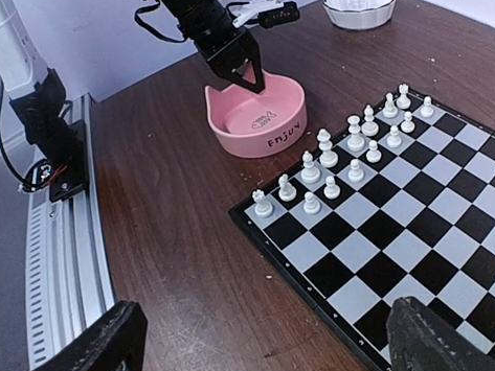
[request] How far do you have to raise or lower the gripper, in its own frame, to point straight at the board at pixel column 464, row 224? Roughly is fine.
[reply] Down: 0.10 m
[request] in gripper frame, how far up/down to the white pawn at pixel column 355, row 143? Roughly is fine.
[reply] Down: 0.08 m
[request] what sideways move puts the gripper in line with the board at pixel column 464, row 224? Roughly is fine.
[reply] Right: 0.18 m
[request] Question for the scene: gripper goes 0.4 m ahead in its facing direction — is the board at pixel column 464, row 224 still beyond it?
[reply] Nope
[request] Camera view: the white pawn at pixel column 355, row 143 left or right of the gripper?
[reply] Right
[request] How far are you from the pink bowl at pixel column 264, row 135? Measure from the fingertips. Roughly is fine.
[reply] 0.32 m
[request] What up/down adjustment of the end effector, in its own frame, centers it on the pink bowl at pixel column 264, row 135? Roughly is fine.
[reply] Down: 0.08 m
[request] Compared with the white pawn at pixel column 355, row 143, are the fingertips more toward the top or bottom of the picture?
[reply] Bottom
